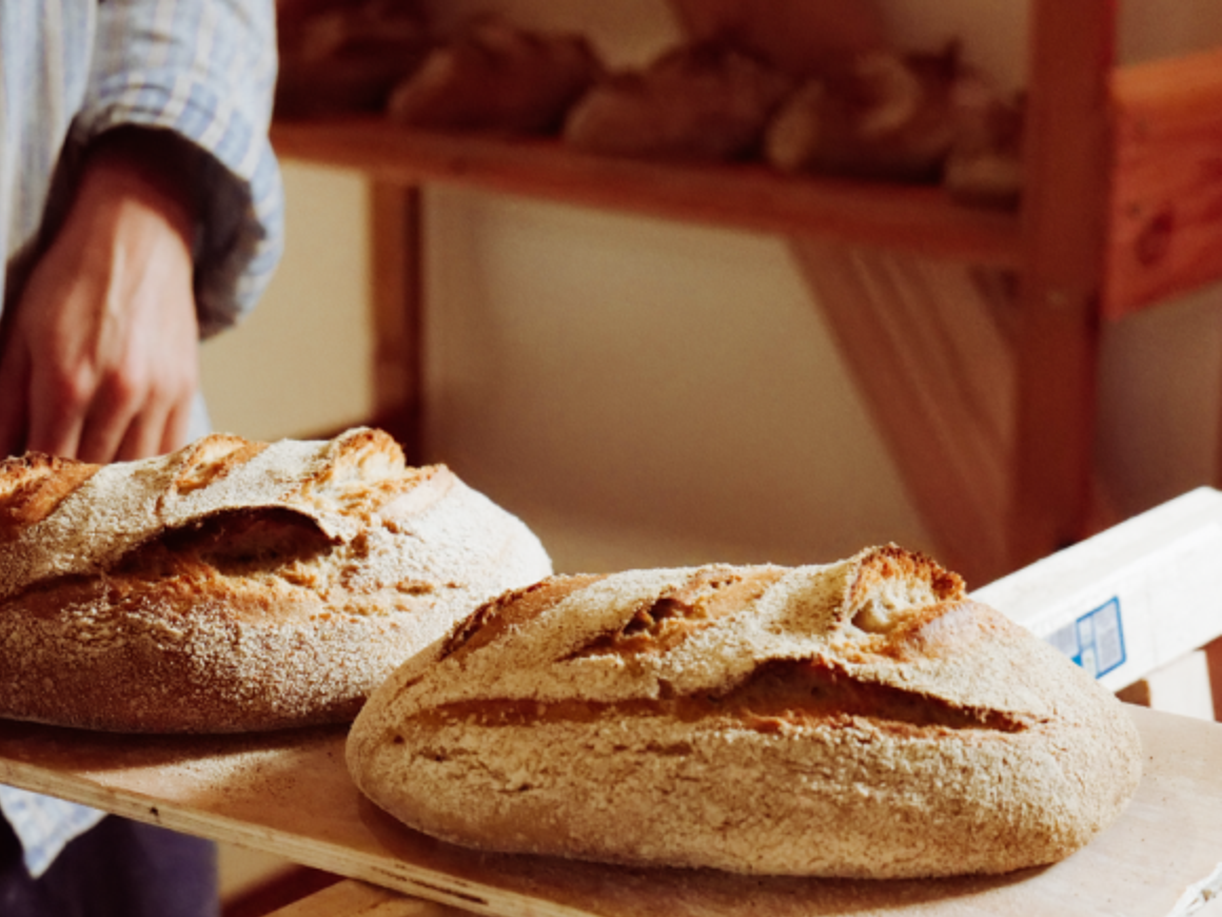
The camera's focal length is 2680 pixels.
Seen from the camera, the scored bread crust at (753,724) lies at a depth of 99.1cm.
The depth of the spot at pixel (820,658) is 99.4cm.
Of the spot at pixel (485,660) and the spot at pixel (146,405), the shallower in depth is the spot at pixel (485,660).
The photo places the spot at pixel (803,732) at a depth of 98.6cm.
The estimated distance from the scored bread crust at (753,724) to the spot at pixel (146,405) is 55.1cm.
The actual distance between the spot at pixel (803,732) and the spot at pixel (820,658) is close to 2.9cm.
